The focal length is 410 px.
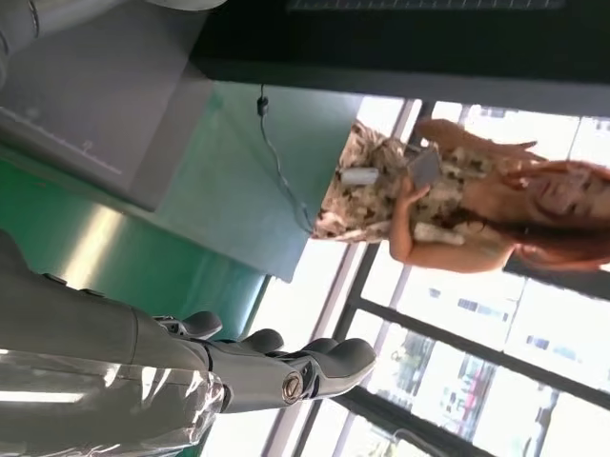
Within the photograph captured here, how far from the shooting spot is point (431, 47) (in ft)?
0.82

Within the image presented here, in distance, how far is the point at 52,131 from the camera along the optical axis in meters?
0.26

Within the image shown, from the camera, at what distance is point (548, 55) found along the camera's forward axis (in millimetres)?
220

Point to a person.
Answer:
[472, 204]

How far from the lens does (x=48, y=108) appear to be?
0.831ft

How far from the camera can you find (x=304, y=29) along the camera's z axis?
294 mm

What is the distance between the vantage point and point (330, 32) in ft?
0.93
